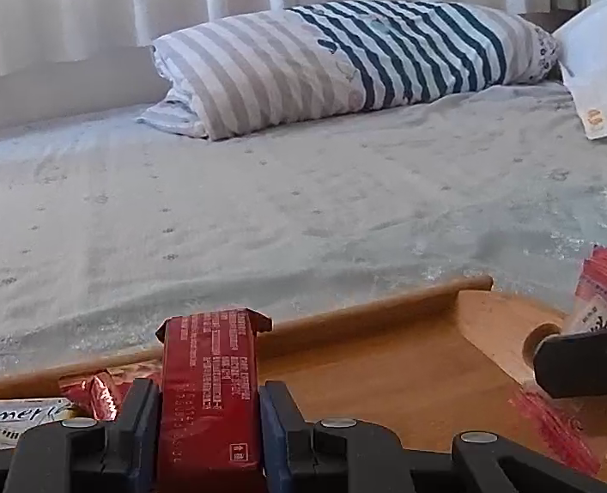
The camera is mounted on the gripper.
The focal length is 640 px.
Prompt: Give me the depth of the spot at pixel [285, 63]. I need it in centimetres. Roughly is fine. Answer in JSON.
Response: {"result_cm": 114}

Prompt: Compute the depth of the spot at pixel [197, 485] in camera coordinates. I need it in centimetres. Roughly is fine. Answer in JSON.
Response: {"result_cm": 12}

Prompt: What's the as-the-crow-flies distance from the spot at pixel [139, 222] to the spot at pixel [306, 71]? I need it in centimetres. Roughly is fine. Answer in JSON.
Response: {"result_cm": 59}

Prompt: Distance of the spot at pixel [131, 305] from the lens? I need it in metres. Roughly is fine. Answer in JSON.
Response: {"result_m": 0.45}

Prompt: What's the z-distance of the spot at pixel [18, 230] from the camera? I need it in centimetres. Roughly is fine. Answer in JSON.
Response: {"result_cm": 68}

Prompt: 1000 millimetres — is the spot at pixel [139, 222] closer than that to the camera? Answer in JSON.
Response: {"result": true}

